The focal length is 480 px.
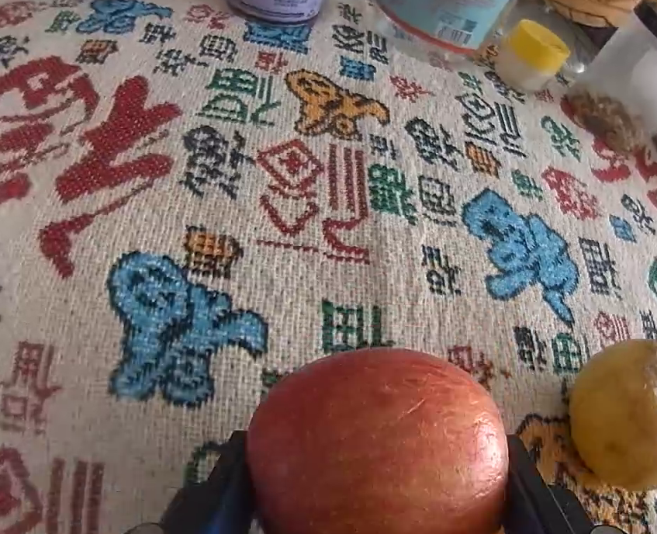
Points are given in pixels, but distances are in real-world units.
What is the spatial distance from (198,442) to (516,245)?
18.1cm

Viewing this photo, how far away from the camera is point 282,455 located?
8.7cm

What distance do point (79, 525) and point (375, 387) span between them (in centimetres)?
10.7

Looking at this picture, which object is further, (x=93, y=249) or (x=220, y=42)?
(x=220, y=42)

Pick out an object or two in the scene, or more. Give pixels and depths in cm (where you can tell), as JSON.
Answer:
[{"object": "clear canister", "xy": [644, 81]}, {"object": "small yellow-lidded pot", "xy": [532, 54], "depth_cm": 30.8}, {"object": "yellow pear", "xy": [638, 415], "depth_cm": 14.6}, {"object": "red apple", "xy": [377, 477], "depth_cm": 8.1}]

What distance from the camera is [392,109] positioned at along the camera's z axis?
26.3 cm

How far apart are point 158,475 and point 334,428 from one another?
81 mm

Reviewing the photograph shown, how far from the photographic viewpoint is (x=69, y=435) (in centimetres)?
13.3

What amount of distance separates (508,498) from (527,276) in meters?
0.158

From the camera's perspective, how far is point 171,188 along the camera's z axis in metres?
0.194

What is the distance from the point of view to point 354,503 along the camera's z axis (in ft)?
0.259

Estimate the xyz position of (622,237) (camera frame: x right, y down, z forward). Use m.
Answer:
(0.194, -0.024, 0.276)

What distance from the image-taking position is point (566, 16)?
1.556 m

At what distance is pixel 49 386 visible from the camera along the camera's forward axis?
0.139 meters

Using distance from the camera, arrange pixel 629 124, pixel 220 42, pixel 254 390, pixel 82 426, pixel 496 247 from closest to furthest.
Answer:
pixel 82 426
pixel 254 390
pixel 496 247
pixel 220 42
pixel 629 124

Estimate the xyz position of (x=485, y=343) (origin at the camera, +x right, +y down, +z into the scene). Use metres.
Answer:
(0.068, 0.033, 0.198)

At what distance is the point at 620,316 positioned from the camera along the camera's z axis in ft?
0.772

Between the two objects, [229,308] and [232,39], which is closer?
[229,308]
